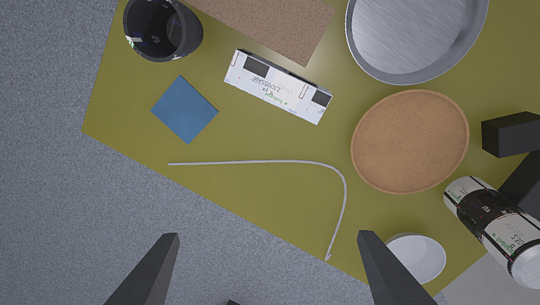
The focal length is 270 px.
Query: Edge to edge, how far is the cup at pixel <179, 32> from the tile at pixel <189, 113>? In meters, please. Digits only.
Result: 0.027
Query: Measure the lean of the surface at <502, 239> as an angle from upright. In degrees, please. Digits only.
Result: 0
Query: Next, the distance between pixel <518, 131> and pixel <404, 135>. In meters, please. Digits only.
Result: 0.111
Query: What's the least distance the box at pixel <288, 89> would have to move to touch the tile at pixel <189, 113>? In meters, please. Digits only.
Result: 0.046
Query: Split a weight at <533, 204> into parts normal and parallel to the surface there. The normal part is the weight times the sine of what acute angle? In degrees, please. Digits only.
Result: 90
